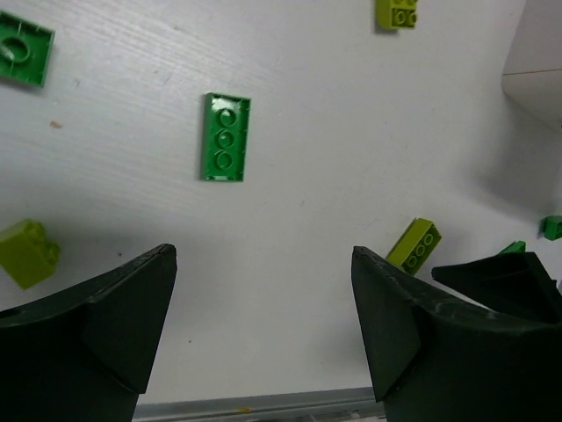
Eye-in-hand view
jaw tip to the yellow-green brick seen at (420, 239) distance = 28.5 cm
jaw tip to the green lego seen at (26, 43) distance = 16.9 cm
